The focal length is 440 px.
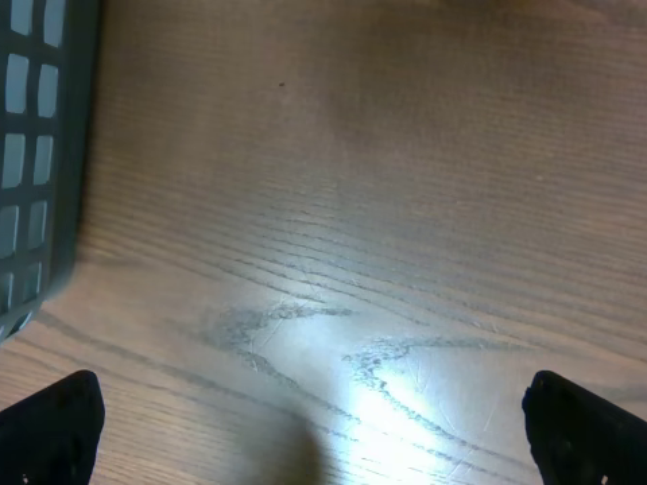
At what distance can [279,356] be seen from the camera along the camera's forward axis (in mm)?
290

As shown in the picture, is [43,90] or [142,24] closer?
[43,90]

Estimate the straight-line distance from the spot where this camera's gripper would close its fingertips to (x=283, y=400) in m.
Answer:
0.21

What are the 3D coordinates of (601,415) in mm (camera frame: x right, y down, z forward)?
(46, 29, 73)

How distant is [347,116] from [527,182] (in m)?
0.11

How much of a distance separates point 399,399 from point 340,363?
4.5 cm

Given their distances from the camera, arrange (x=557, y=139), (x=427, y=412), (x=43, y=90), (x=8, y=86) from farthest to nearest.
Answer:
1. (x=427, y=412)
2. (x=557, y=139)
3. (x=43, y=90)
4. (x=8, y=86)

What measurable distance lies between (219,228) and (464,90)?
0.17m

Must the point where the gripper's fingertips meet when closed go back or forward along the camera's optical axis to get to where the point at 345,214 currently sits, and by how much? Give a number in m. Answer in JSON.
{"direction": "forward", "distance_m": 0.173}

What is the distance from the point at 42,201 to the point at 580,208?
0.30 meters

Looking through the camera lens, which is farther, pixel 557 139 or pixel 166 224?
pixel 166 224

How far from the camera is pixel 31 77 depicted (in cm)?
20.7

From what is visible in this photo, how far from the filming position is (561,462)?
0.277 ft

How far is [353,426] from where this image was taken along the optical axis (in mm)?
291

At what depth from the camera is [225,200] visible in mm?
277

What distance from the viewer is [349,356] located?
0.929ft

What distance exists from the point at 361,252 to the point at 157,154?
145 millimetres

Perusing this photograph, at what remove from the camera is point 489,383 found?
0.27m

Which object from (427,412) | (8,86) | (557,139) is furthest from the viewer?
(427,412)

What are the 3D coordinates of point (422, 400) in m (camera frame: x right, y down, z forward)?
(0.063, 0.102, 0.282)

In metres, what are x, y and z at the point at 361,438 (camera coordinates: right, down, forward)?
(0.025, 0.131, 0.292)

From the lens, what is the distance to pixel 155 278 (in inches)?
11.49

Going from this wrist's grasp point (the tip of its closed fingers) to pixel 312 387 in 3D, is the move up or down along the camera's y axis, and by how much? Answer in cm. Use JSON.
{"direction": "down", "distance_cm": 6.2}

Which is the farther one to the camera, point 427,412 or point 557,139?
point 427,412

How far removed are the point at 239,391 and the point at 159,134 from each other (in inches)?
7.04

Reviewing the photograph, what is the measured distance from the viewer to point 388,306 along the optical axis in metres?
0.27

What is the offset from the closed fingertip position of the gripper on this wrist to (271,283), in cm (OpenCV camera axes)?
(-2.9, -0.7, 18.7)
